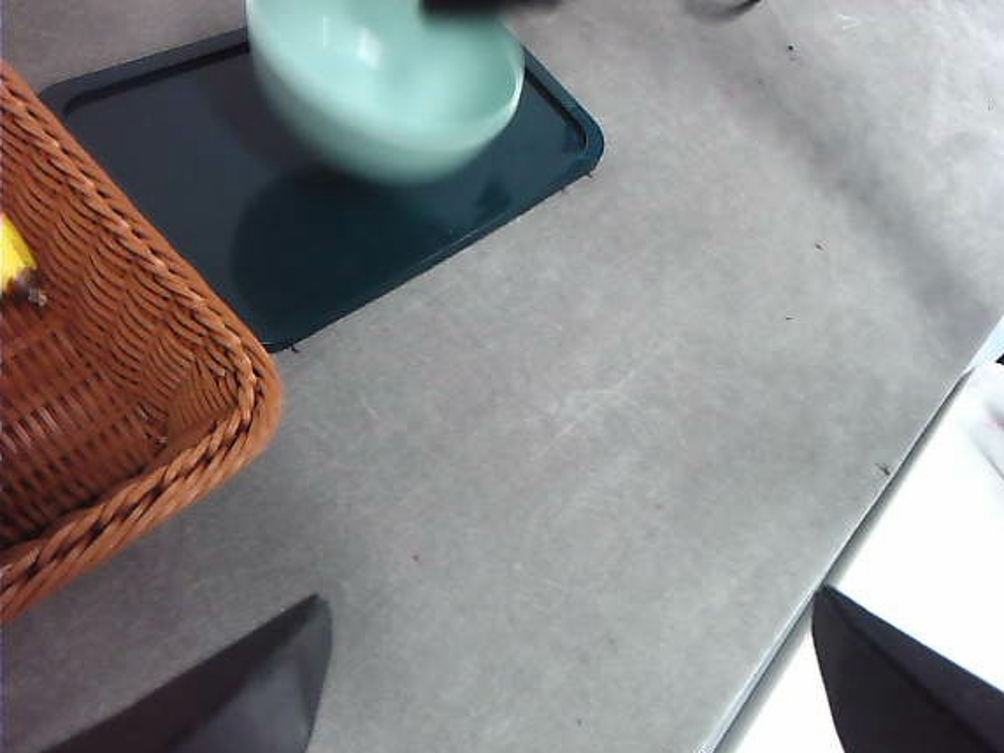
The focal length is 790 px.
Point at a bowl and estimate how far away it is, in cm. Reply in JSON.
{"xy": [385, 78], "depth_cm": 41.7}
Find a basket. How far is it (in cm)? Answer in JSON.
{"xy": [106, 387], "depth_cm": 31.6}
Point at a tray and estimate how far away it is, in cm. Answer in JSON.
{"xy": [351, 230], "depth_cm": 39.9}
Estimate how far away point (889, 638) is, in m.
0.10
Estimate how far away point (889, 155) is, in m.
0.62
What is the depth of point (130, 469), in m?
0.31
